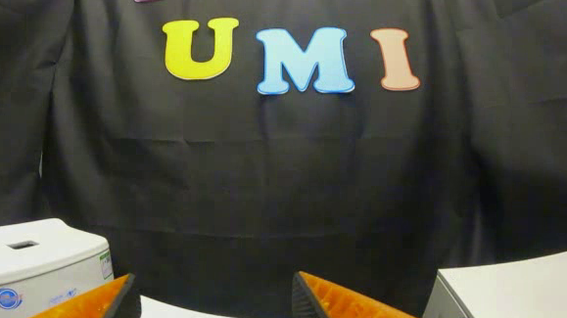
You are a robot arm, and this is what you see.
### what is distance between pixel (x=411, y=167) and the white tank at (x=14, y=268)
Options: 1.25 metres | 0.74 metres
1.25 metres

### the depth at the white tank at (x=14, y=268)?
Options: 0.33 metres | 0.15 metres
0.33 metres

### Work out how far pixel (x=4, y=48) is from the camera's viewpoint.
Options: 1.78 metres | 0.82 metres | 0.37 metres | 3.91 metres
0.82 metres

